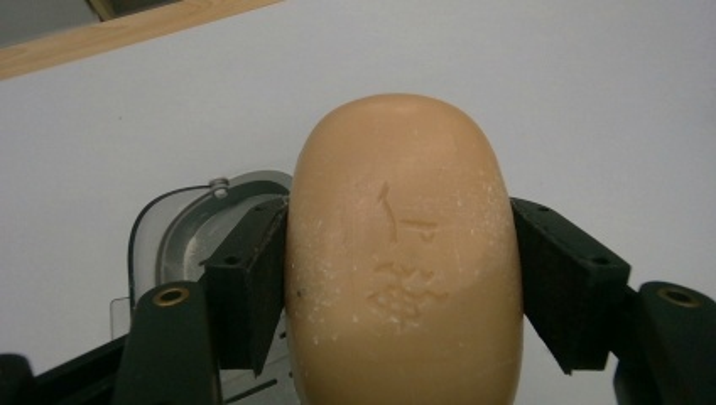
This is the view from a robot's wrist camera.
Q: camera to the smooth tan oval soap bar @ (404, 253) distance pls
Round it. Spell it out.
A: Three inches.
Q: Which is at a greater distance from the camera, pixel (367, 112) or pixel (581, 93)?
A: Pixel (581, 93).
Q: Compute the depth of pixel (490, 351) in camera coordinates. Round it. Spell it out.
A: Three inches.
